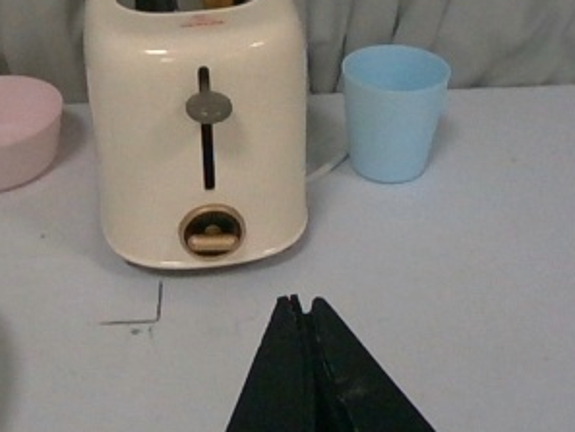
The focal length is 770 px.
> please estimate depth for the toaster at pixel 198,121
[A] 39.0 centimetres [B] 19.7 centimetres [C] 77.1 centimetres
A
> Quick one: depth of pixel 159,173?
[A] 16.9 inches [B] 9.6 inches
A
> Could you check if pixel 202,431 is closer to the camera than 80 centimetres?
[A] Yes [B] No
A
